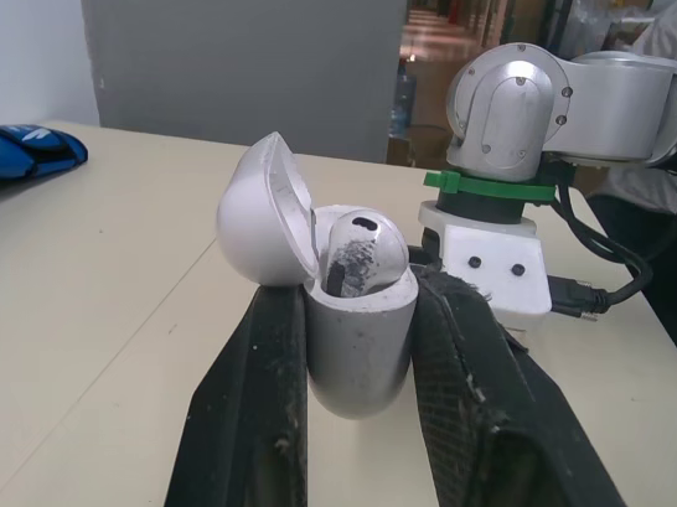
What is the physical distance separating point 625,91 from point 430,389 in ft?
0.772

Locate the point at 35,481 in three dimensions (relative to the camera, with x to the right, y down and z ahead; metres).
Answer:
(-0.143, 0.108, 0.226)

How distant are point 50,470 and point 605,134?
320 millimetres

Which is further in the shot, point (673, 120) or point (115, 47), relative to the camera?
point (115, 47)

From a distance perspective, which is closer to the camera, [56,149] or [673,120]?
[673,120]

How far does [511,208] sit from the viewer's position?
0.851 ft

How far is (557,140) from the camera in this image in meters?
0.248

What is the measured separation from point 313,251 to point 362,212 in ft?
0.044

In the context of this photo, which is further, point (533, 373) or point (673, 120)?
point (673, 120)

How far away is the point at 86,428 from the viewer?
25.4 centimetres

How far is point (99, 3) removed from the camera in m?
0.757

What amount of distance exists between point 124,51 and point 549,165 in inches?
29.84

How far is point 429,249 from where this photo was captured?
0.277 m

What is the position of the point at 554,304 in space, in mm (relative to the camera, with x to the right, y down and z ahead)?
(116, 27, 267)

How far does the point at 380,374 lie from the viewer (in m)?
0.084

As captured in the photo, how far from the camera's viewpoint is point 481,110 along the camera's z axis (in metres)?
0.246

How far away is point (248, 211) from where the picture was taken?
0.076m
